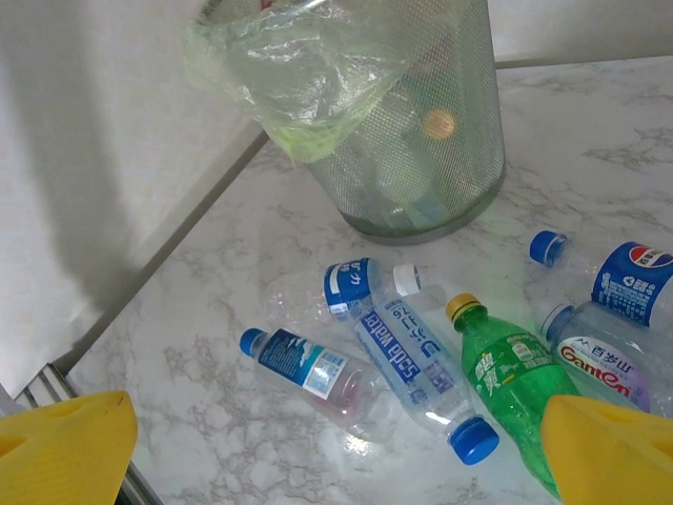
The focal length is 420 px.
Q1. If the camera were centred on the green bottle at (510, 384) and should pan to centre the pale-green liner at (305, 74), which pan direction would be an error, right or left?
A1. Right

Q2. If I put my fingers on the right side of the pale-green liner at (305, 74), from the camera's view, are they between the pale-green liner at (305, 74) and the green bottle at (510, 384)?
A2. Yes

